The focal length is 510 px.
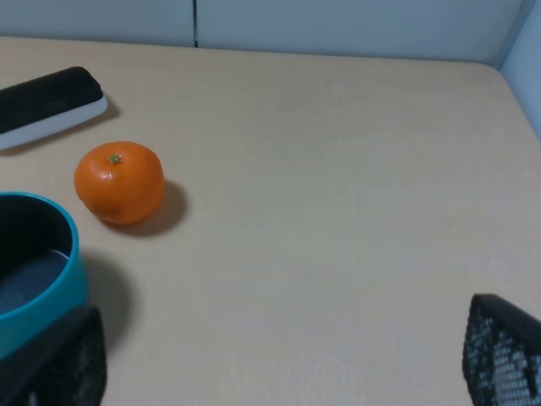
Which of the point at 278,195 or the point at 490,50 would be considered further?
the point at 490,50

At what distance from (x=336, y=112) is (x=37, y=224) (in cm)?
34.4

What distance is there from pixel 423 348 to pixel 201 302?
0.597ft

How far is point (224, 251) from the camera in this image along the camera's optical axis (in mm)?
459

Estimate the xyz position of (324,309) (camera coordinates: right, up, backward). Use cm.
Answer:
(4.3, -8.8, -42.9)

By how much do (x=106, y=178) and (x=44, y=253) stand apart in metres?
0.085

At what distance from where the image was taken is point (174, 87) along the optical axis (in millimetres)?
612

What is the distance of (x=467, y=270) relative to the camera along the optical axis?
465 mm

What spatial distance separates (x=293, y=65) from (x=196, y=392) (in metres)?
0.433

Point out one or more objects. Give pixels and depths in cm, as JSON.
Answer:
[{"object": "orange", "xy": [119, 183], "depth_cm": 43.2}]

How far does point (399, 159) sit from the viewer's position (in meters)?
0.555

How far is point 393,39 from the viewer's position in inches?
27.57

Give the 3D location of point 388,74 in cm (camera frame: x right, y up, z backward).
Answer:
(14.9, 16.7, -66.6)

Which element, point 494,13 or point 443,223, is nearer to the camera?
point 443,223

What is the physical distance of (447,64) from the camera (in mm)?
697

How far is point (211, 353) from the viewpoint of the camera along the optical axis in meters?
0.397

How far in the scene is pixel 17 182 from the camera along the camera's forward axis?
0.496m

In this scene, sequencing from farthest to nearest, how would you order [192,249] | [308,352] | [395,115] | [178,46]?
1. [178,46]
2. [395,115]
3. [192,249]
4. [308,352]
